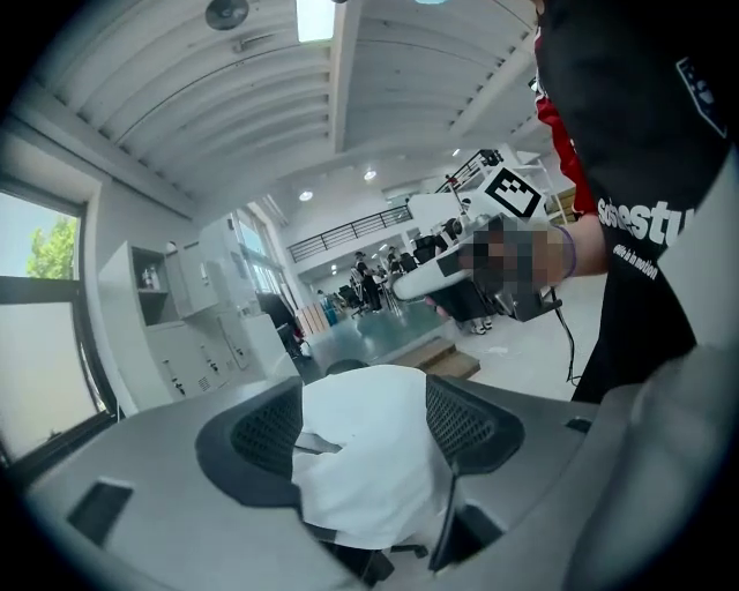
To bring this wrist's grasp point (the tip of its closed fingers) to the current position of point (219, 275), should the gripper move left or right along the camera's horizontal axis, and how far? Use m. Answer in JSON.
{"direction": "left", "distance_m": 1.354}

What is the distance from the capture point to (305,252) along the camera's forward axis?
251.80 inches

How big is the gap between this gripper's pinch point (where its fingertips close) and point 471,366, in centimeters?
183.7

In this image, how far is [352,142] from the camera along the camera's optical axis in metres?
1.916

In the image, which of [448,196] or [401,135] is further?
[448,196]

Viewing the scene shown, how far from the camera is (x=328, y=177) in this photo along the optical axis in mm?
6092

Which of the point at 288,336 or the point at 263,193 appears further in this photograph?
the point at 288,336

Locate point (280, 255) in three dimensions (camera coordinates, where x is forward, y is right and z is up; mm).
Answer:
(5995, -3310, 1399)

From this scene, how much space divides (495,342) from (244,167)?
12.377 ft

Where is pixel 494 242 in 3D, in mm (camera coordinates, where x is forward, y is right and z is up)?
(141, 118, 48)

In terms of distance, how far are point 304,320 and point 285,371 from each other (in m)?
4.192

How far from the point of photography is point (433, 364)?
5.963 ft

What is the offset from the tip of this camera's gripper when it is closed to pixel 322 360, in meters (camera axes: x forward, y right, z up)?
(2.998, -0.886, -1.215)

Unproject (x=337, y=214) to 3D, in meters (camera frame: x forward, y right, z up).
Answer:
(6.417, -1.236, 3.094)

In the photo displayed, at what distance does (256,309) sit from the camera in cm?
277.2

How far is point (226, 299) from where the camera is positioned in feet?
4.243

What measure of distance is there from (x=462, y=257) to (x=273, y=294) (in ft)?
12.727

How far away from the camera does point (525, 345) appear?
1474 mm

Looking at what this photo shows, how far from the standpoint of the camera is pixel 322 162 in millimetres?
1874

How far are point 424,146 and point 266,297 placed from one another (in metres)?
3.921

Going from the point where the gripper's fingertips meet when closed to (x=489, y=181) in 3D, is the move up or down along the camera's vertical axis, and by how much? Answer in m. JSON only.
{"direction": "up", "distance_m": 0.169}

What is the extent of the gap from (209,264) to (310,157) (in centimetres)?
173.0

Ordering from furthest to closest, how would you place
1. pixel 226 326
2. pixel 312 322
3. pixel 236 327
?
pixel 312 322 > pixel 236 327 > pixel 226 326

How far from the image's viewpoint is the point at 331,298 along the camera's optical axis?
6.339 meters

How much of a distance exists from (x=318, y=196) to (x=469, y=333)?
6.705 metres

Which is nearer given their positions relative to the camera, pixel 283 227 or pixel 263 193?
pixel 263 193

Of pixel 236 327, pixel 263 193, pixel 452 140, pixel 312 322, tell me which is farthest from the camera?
pixel 312 322
